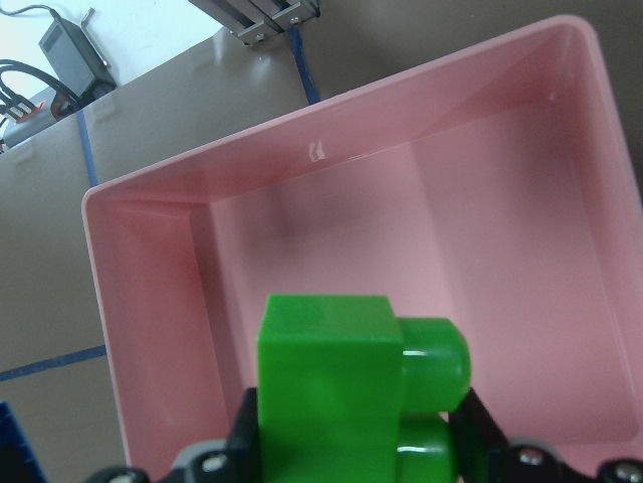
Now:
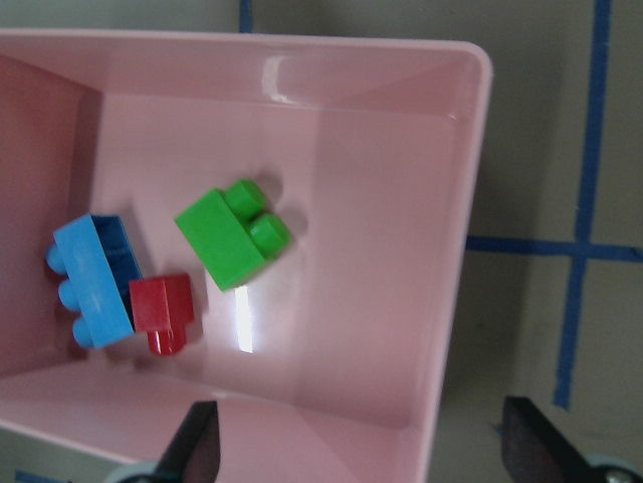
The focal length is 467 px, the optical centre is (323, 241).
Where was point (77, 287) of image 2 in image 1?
hidden
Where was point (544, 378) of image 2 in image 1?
out of view
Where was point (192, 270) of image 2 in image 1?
hidden
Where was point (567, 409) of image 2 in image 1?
out of view
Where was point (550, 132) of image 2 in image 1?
out of view
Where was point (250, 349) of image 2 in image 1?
hidden
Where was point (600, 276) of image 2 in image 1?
out of view
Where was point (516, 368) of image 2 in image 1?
out of view
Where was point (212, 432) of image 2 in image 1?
on the gripper
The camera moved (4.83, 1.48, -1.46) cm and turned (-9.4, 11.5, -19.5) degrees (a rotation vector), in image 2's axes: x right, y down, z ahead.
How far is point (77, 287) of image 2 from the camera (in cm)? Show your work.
In image 1: hidden, so can't triangulate
Depth by eye: about 35.4 cm
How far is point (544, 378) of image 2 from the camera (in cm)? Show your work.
In image 1: out of view, so can't triangulate
Depth by eye: about 32.3 cm
